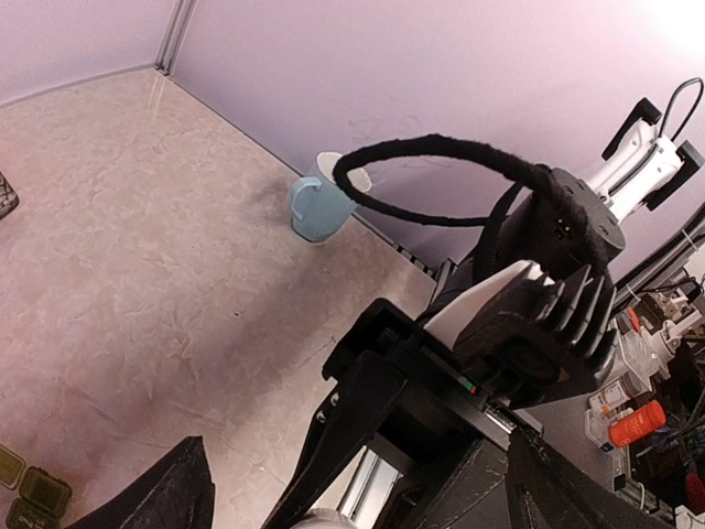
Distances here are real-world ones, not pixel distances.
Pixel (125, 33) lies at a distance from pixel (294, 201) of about 50.9 centimeters.
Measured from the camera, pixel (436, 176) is 65.2 centimeters away.
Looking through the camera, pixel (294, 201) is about 49.1 centimeters away.
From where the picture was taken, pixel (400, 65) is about 57.6 centimeters away.
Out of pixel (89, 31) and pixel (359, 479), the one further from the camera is pixel (89, 31).
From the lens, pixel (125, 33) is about 55.7 centimeters away.
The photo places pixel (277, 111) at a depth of 70.2 centimeters.
